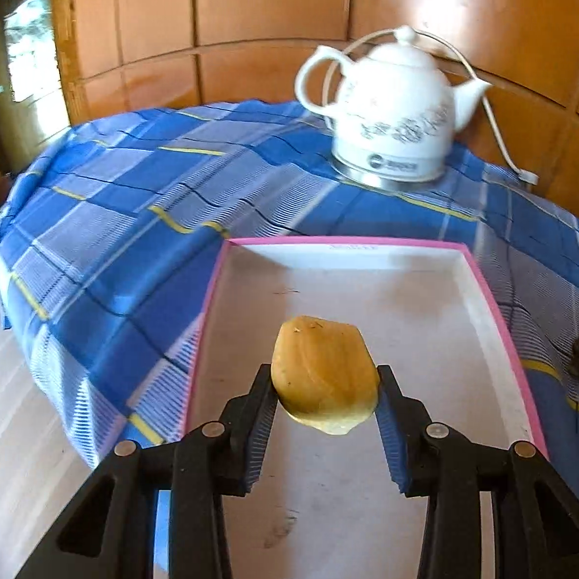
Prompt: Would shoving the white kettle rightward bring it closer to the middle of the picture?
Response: no

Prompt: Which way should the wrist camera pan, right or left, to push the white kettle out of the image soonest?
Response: left

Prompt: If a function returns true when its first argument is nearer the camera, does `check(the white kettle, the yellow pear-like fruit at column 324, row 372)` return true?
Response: no

